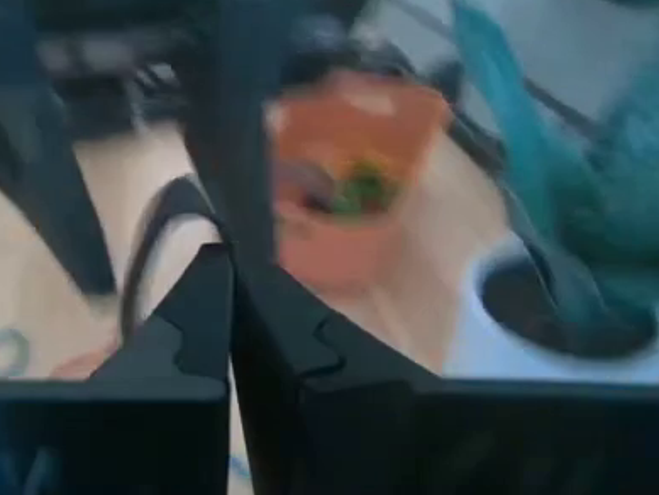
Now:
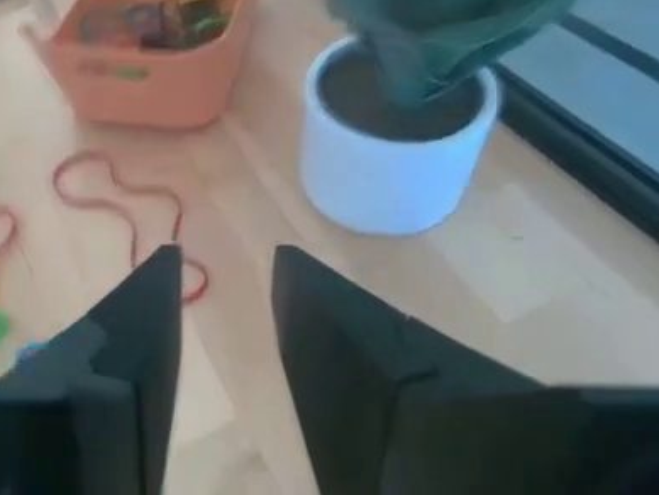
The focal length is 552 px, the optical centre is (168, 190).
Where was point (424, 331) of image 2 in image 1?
on the gripper
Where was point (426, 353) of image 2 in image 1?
on the gripper
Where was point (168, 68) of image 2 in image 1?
[332, 233]
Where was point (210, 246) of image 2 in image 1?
hidden
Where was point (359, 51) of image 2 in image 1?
[524, 257]
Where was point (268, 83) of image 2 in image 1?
[420, 261]
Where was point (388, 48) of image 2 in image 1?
[559, 268]
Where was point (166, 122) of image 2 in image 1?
[317, 278]
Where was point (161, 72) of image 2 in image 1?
[325, 235]
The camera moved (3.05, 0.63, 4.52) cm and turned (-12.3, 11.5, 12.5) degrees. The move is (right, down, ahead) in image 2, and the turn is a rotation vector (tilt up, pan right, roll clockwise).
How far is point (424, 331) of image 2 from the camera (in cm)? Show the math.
In image 1: it moves with the camera, so can't triangulate
Depth ≈ 7.2 cm
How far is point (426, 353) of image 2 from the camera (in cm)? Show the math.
In image 1: it moves with the camera, so can't triangulate
Depth ≈ 6.6 cm
